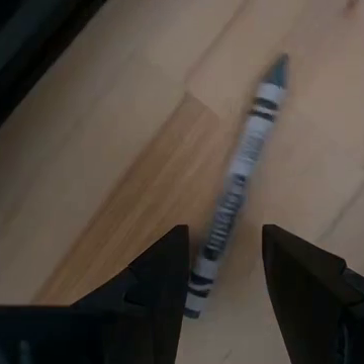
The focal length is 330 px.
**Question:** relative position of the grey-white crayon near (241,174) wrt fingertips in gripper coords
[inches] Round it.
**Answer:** right 0, up 1, forward 0

